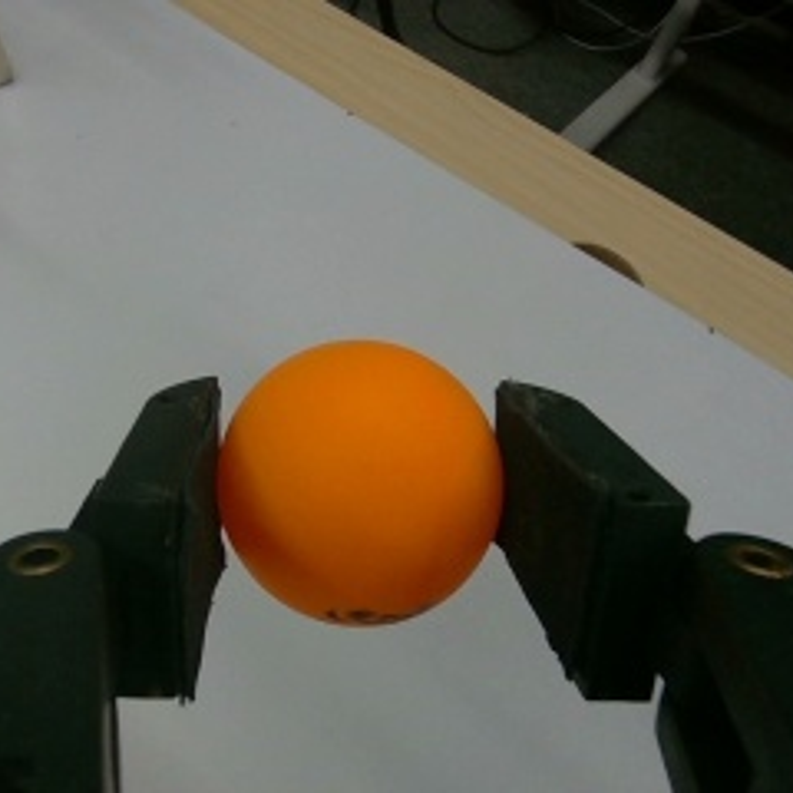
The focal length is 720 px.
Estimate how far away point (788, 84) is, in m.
1.500
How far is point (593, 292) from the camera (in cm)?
31.5
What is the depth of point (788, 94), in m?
1.482
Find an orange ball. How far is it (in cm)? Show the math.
Pixel: (361, 484)
Opposite edges: (219, 482), (500, 482)
Span in pixels = 500 − 219 = 281 px
Real span ≈ 3.5 cm
Depth = focal length × real span / span in pixels = 720 × 3.5 / 281 = 9.0 cm
